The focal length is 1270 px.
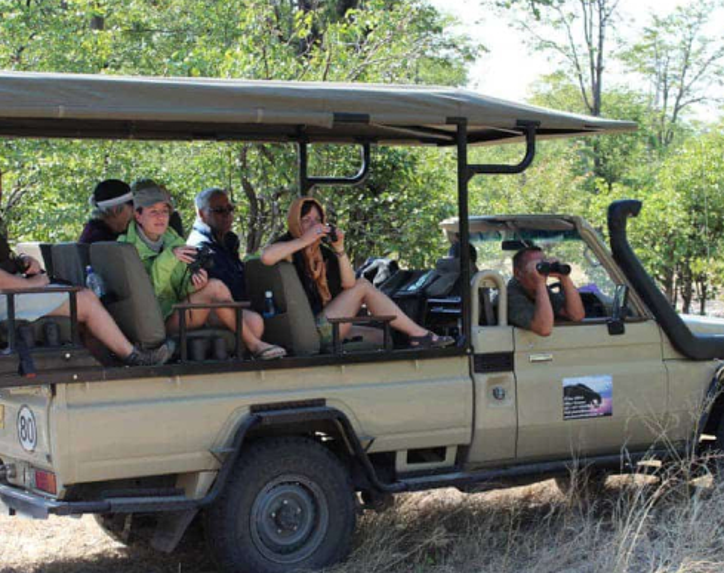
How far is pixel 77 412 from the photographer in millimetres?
5376

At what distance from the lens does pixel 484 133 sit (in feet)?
24.3

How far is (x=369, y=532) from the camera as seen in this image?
22.0 feet

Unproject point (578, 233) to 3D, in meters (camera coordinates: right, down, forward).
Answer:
(1.22, -0.30, 7.17)

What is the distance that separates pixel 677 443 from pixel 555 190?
12327mm

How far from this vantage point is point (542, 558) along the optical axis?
20.5 ft

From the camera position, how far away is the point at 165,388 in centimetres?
564

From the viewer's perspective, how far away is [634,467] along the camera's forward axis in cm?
717

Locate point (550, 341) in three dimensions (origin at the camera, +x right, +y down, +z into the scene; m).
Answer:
(1.00, 0.29, 6.72)

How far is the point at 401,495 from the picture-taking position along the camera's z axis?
7.45m

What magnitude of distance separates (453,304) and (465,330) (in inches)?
17.0

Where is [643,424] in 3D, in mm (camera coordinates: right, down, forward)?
(1566, 767, 7040)

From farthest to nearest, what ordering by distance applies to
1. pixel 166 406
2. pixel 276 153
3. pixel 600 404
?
pixel 276 153, pixel 600 404, pixel 166 406

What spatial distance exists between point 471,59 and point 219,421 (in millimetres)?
19596

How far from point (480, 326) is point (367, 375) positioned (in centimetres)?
75

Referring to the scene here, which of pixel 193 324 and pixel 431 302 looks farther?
pixel 431 302

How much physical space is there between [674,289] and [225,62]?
21.0ft

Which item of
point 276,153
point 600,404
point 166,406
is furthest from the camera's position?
point 276,153

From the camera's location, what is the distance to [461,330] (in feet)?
21.3

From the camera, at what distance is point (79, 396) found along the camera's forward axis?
542cm

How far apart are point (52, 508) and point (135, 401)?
0.58 metres

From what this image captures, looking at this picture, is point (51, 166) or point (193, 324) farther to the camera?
point (51, 166)

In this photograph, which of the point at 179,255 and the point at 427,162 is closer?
the point at 179,255
